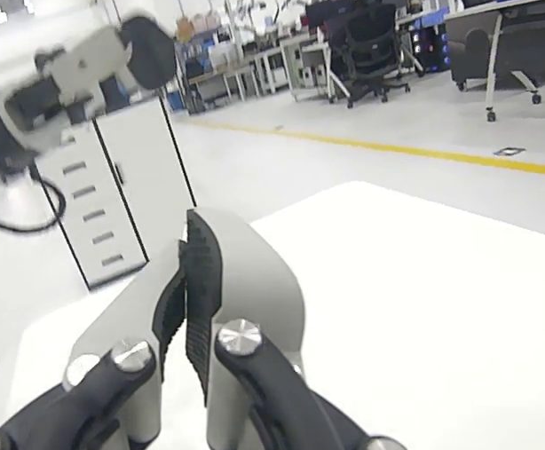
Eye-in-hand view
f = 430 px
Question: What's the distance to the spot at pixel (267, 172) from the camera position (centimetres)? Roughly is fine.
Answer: 361 cm

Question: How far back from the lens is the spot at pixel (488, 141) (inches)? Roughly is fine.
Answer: 113 in

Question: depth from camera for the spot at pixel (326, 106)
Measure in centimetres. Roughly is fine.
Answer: 544 cm

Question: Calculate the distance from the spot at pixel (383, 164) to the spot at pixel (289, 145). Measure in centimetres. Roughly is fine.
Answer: 137 cm

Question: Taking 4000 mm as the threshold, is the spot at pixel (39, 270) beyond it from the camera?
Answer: no

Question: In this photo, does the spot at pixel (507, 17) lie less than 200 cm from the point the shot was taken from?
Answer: no

